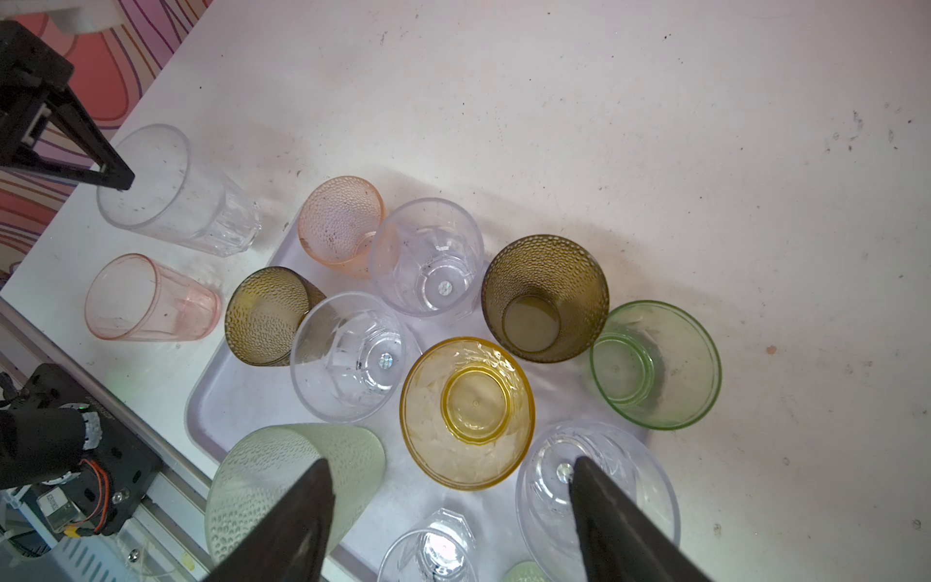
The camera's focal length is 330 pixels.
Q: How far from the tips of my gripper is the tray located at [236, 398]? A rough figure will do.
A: approx. 31 centimeters
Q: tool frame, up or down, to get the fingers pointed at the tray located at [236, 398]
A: down
